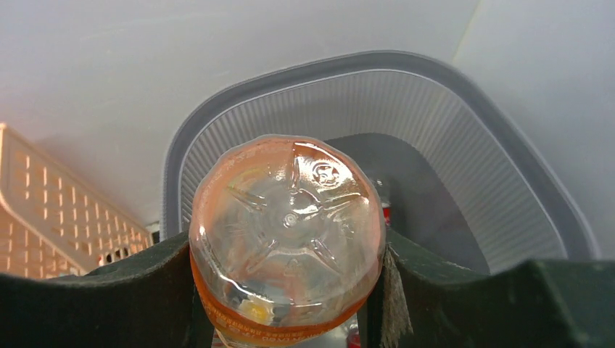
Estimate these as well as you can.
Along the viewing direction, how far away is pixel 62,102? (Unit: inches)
approximately 12.3 in
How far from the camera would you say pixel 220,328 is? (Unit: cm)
approximately 8.7 cm
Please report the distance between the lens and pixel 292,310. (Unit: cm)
approximately 8.0 cm
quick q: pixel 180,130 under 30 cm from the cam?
yes
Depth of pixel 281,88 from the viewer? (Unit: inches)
approximately 9.9 in
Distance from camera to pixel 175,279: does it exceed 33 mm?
yes
